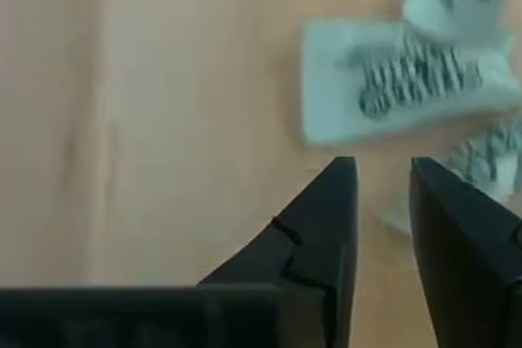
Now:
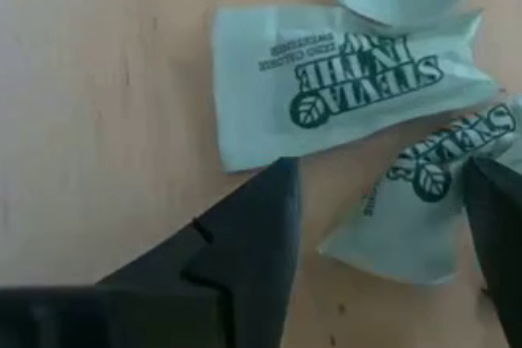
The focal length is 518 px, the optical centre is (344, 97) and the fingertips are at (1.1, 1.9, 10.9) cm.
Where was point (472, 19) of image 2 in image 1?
[508, 38]
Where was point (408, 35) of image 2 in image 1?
[456, 47]
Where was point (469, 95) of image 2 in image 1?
[504, 98]
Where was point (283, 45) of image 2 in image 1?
[357, 51]
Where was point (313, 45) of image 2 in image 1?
[380, 52]
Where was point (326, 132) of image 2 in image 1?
[387, 120]
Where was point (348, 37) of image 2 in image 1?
[408, 47]
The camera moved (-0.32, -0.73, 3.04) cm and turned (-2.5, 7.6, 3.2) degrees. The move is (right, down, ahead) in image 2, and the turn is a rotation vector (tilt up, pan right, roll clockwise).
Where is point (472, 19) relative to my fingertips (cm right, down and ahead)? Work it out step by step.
In image 1: (508, 38)
Lens distortion: small
Corrected for the turn = (508, 38) rotated by (2.5, -7.6, -3.2) degrees = (432, 10)
Disparity in x = 432 - 472 = -40 px
Pixels from centre = 432 - 344 = 88 px
Depth = (focal length * move right - pixels from centre * move ahead) / disparity = (518 * (-0.32) - 88 * 3.04) / (-40) = (-165.76 - 267.52) / (-40) = -433.28 / (-40) = 10.8 cm
Right of the camera = (x - centre x) * depth / focal length = (472 - 344) * 10.8 / 518 = 2.7 cm
Down from the camera = (y - centre y) * depth / focal length = (19 - 97) * 10.8 / 518 = -1.6 cm
Offset = (right, down, depth) - fingertips = (2.7, -1.6, 10.8) - (1.1, 1.9, 10.9) = (1.6, -3.5, -0.1) cm
Between the fingers? no
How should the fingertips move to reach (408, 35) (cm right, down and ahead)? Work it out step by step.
In image 1: (456, 47)
Lens distortion: small
Corrected for the turn = (456, 47) rotated by (2.5, -7.6, -3.2) degrees = (383, 21)
Disparity in x = 383 - 408 = -25 px
Pixels from centre = 383 - 344 = 39 px
Depth = (focal length * move right - pixels from centre * move ahead) / disparity = (518 * (-0.32) - 39 * 3.04) / (-25) = (-165.76 - 118.56) / (-25) = -284.32 / (-25) = 11.4 cm
Right of the camera = (x - centre x) * depth / focal length = (408 - 344) * 11.4 / 518 = 1.4 cm
Down from the camera = (y - centre y) * depth / focal length = (35 - 97) * 11.4 / 518 = -1.4 cm
Offset = (right, down, depth) - fingertips = (1.4, -1.4, 11.4) - (1.1, 1.9, 10.9) = (0.3, -3.3, 0.5) cm
Between the fingers? no
